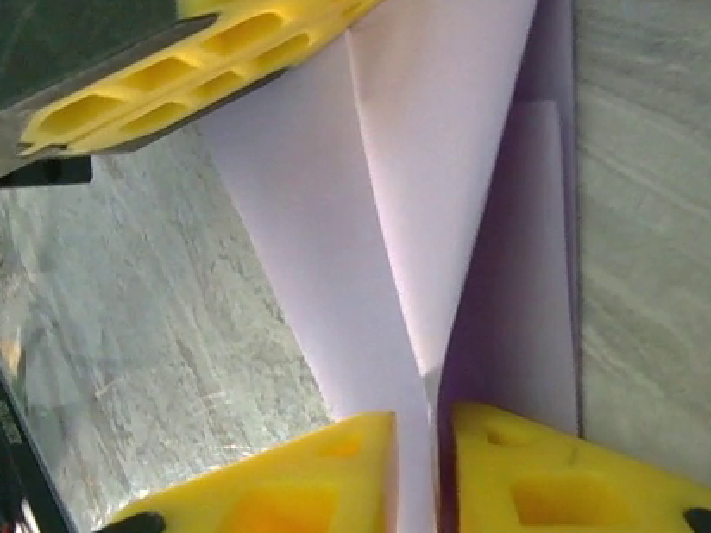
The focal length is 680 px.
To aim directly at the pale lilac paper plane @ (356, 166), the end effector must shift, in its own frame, up.
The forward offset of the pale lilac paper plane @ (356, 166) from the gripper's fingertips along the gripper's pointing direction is 0.038 meters.
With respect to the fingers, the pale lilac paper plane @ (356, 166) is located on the left.
